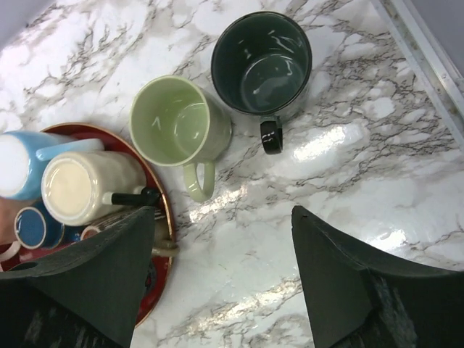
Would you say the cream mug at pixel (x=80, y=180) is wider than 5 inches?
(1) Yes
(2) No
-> 2
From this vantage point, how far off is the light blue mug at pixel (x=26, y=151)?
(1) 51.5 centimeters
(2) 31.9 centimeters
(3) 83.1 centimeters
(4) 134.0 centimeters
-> 2
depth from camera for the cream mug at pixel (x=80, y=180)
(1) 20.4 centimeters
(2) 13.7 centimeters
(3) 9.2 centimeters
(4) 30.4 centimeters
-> 4
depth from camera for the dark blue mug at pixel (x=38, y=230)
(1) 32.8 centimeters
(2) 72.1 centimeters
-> 1
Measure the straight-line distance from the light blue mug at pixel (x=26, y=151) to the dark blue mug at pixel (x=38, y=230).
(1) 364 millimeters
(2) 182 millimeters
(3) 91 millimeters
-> 3
